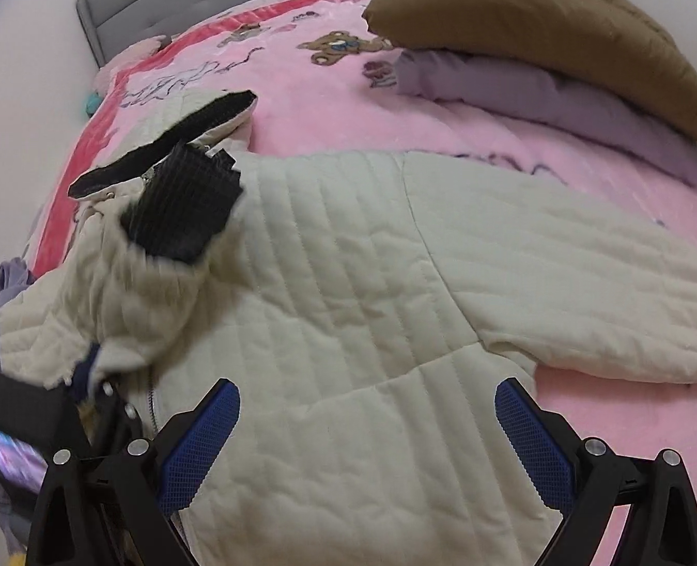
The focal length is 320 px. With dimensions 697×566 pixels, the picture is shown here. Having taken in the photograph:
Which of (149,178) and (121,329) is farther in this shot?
(149,178)

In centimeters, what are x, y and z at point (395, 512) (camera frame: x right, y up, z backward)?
(2.7, -14.0, -15.7)

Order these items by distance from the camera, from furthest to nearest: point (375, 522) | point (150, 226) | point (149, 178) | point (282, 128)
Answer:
1. point (282, 128)
2. point (149, 178)
3. point (150, 226)
4. point (375, 522)

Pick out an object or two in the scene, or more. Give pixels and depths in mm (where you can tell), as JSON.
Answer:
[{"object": "brown garment", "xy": [550, 35]}, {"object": "cream quilted jacket", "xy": [349, 298], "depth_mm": 218}]

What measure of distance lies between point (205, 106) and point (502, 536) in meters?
0.512

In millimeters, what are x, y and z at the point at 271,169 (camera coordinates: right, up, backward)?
(-69, 101, -264)

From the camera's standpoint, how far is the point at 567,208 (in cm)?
22.2

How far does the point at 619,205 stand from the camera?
25.9 cm

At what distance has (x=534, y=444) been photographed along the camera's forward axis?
7.7cm

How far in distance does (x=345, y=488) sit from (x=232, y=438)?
8.3 cm

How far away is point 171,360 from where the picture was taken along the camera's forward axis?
0.714 feet

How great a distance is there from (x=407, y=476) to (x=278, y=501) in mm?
84

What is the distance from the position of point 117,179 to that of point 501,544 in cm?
53.9

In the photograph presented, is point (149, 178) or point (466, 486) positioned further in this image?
point (149, 178)

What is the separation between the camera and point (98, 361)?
0.597 feet

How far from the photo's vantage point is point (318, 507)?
6.38 inches

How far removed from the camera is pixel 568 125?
12.51 inches

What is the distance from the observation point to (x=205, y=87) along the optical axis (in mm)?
556
